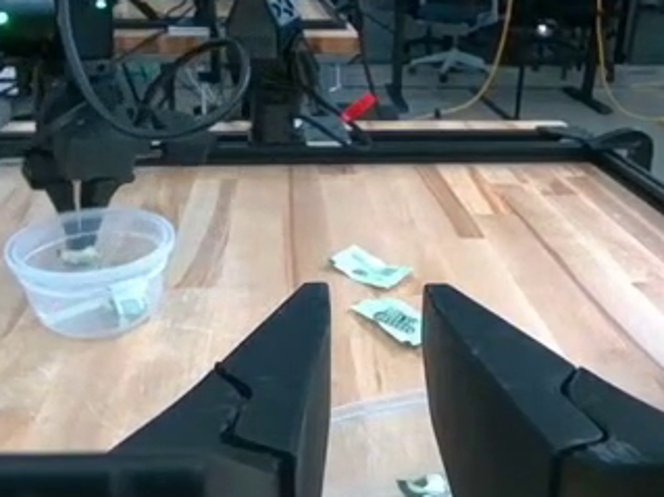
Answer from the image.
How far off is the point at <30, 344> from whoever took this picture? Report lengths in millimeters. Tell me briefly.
The range from the camera to the point at <30, 344> is 423 millimeters.
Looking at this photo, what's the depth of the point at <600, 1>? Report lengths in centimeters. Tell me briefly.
The point at <600, 1> has a depth from the camera of 346 centimeters.
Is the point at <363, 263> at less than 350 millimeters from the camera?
no
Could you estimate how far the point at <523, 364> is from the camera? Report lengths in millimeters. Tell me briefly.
The point at <523, 364> sits 79 millimeters from the camera.
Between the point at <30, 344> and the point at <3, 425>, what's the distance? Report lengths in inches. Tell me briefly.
Going straight from the point at <30, 344> to the point at <3, 425> covers 3 inches.
